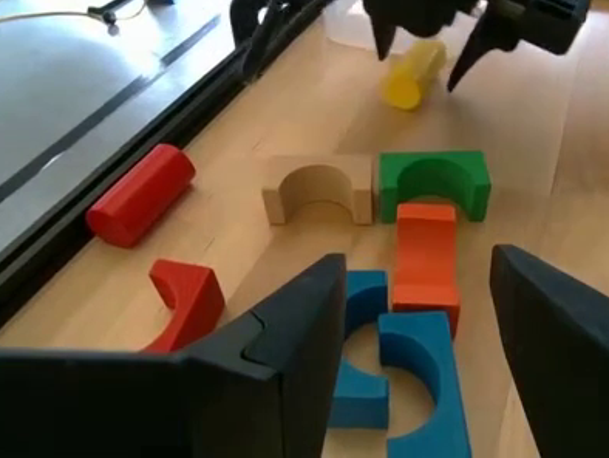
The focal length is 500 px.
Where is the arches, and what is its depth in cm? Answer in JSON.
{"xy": [432, 186], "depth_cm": 29.7}
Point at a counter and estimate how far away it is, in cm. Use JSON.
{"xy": [598, 180], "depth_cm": 31.2}
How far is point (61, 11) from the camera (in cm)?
256.3
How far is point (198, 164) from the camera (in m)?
0.34
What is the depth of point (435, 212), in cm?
26.0
